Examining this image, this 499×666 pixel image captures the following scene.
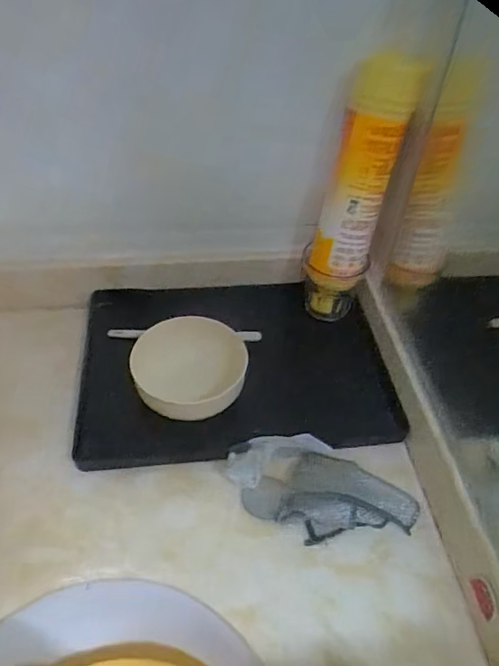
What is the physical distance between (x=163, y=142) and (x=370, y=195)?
192 mm

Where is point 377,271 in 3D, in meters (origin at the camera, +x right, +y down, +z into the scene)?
(0.135, -0.064, 0.546)

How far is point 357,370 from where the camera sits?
534 mm

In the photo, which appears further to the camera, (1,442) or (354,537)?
(1,442)

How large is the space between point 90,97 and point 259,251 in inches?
9.47

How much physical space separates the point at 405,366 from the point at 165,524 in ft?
0.842

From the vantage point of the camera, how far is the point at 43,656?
0.420 meters

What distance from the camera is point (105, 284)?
57.4cm

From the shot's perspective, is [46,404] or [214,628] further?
[46,404]

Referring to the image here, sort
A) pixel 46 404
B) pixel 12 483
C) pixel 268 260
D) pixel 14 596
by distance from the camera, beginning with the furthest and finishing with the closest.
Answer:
pixel 268 260, pixel 46 404, pixel 12 483, pixel 14 596

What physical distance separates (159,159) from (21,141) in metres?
0.124

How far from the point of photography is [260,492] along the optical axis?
0.438 meters

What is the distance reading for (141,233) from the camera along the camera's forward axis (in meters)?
0.547

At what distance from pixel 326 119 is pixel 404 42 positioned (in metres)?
0.091

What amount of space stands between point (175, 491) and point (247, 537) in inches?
2.83

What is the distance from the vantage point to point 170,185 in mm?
505

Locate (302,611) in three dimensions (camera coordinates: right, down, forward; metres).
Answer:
(0.039, 0.205, 0.383)

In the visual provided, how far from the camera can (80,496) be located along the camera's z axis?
43.9 cm

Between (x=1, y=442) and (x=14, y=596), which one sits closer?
(x=14, y=596)

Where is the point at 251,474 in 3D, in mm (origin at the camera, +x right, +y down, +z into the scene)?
(2, 121, 444)

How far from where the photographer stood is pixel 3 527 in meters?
0.415

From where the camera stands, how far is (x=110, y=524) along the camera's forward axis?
0.423 metres

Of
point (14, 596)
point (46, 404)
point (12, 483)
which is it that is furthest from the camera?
point (46, 404)
